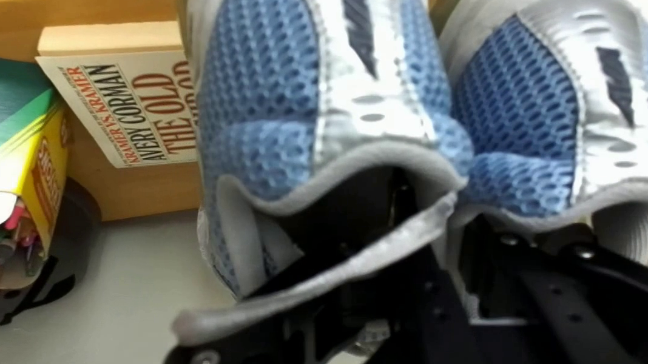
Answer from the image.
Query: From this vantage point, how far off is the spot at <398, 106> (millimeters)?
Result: Close to 93 mm.
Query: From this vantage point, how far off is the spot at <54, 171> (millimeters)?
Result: Close to 265 mm.
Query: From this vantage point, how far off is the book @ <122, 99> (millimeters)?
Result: Close to 262 mm.
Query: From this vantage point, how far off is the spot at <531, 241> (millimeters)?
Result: Close to 121 mm.
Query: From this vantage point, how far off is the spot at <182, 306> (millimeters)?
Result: Close to 386 mm.
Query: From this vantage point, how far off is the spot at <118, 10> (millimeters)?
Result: Close to 232 mm.
